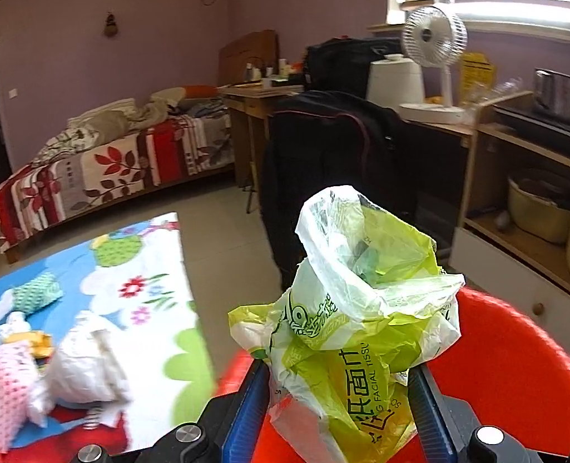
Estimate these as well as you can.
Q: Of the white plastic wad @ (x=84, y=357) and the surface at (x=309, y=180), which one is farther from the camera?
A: The surface at (x=309, y=180)
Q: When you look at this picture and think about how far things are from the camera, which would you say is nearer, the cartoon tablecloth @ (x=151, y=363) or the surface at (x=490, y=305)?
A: The surface at (x=490, y=305)
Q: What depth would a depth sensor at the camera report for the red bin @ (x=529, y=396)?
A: 197mm
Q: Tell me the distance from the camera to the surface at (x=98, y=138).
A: 2136mm
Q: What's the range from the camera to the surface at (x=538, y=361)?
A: 192mm
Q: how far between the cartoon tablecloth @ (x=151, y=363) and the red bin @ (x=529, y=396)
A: 330mm
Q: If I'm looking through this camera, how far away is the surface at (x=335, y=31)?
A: 1464mm
